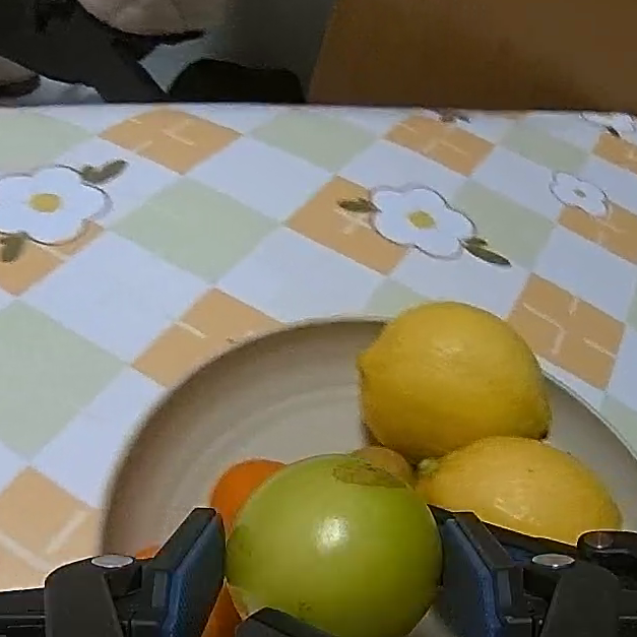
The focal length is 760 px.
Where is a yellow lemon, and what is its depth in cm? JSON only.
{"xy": [446, 374], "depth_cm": 23.2}
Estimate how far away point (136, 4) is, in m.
0.655
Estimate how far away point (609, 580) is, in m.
0.100
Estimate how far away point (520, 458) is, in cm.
20.8
